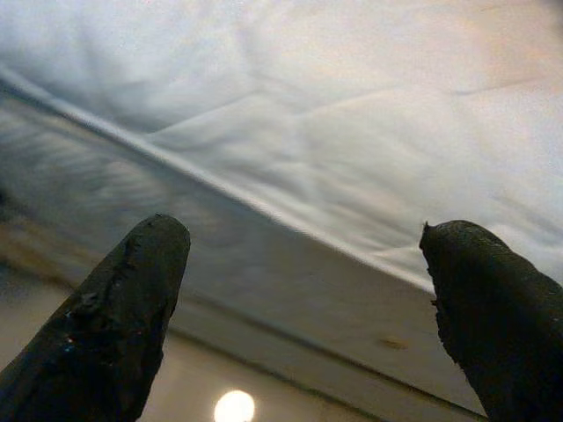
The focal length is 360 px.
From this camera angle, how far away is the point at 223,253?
0.337m

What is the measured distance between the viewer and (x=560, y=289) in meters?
0.066

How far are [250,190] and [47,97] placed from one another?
176 mm

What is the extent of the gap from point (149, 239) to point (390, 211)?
185mm

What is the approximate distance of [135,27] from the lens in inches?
10.29

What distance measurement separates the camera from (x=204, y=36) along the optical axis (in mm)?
262

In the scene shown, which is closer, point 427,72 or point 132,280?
point 132,280

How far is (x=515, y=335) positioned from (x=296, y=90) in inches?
8.37

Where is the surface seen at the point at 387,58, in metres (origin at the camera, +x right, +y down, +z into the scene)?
(0.079, -0.111, 0.264)

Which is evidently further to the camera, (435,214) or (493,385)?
(435,214)

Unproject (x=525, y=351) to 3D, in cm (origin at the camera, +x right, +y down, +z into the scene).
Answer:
(4.5, 2.6, 6.5)

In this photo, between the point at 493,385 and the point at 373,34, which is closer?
the point at 493,385

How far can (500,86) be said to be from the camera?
264mm

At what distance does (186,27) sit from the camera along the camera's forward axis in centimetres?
26.4

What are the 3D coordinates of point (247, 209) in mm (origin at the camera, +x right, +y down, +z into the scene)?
(-25, 2, 267)

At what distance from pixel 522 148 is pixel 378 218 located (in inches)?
4.36

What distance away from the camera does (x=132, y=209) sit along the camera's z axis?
13.34 inches

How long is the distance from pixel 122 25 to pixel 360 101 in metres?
0.183

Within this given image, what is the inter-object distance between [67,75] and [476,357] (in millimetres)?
301

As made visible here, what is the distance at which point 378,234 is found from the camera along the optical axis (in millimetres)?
241

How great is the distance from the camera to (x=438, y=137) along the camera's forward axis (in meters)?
0.240
